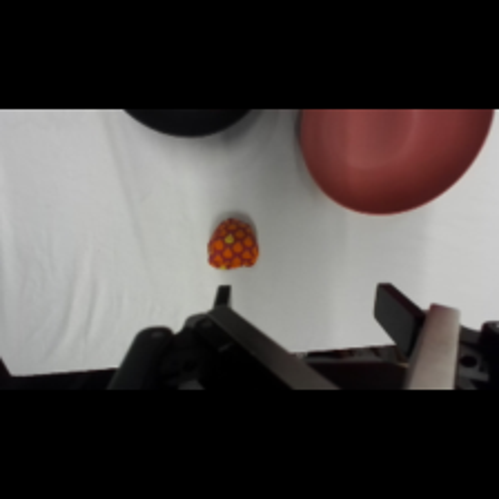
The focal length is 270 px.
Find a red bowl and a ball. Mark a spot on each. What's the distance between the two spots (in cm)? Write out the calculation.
Red bowl: at (390, 157), depth ~ 31.4 cm
Ball: at (232, 243), depth ~ 31.3 cm
Gap in the image plane ~ 21.1 cm
Depth gap = 31.4 - 31.3 = 0.1 cm
Distance = sqrt(gap in the image plane**2 + depth gap**2) = sqrt(21.1**2 + 0.1**2) = 21.1 cm
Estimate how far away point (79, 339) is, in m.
0.436
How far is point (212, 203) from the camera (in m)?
0.347
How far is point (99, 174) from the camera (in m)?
0.340
